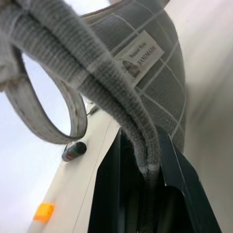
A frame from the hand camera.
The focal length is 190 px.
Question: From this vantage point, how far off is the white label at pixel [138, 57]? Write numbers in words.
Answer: Twelve centimetres

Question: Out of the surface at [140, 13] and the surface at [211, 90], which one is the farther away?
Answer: The surface at [211, 90]

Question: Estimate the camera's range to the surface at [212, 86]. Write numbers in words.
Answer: Twenty centimetres

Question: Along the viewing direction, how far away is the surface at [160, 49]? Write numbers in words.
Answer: Fourteen centimetres

